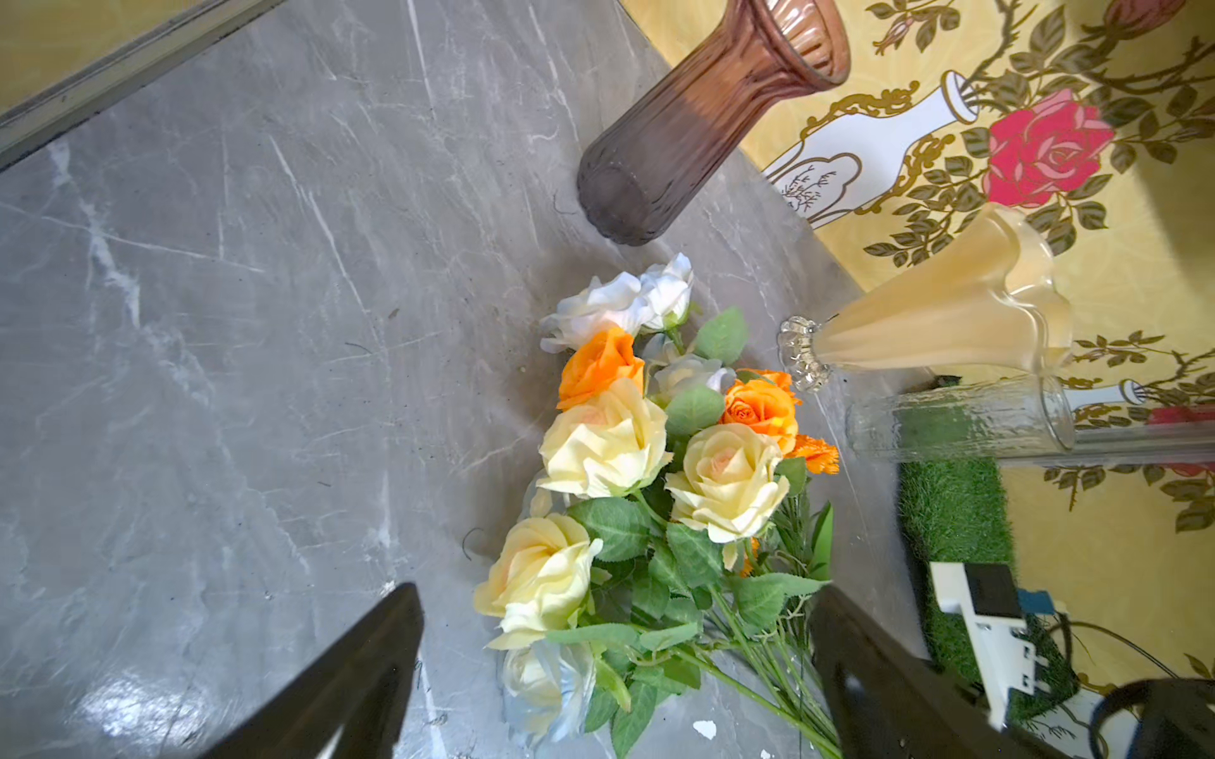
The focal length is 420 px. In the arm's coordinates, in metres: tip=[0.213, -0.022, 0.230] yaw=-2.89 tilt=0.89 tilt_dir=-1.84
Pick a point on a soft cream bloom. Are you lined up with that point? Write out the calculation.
Soft cream bloom: at (605, 454)
Going straight down, the gripper lands at: (433, 531)
Error right in the picture: about 0.076 m
Error up in the picture: about 0.044 m
Picture right, in the arm's axes = (cos(yaw), sin(yaw)) = (cos(-2.89), sin(-2.89)) = (-0.969, -0.249)
Picture up, in the arm's axes = (-sin(yaw), cos(yaw)) = (0.249, -0.969)
Move = error right * picture right + error up * picture up = 0.076 * (-0.969, -0.249) + 0.044 * (0.249, -0.969) = (-0.063, -0.062) m
New position = tip + move = (0.213, -0.022) + (-0.063, -0.062) = (0.150, -0.084) m
Distance to move = sqrt((-0.063)^2 + (-0.062)^2) = 0.088 m
Lined up (within 0.02 m)? 0.088 >= 0.02, so no
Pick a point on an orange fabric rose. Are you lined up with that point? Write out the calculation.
Orange fabric rose: at (820, 454)
Going straight down, the gripper lands at: (433, 531)
Error right in the picture: about 0.289 m
Error up in the picture: about 0.052 m
Picture right, in the arm's axes = (cos(yaw), sin(yaw)) = (cos(-2.89), sin(-2.89)) = (-0.969, -0.249)
Picture up, in the arm's axes = (-sin(yaw), cos(yaw)) = (0.249, -0.969)
Move = error right * picture right + error up * picture up = 0.289 * (-0.969, -0.249) + 0.052 * (0.249, -0.969) = (-0.267, -0.122) m
New position = tip + move = (0.213, -0.022) + (-0.267, -0.122) = (-0.054, -0.144) m
Distance to move = sqrt((-0.267)^2 + (-0.122)^2) = 0.294 m
Lined up (within 0.02 m)? 0.294 >= 0.02, so no
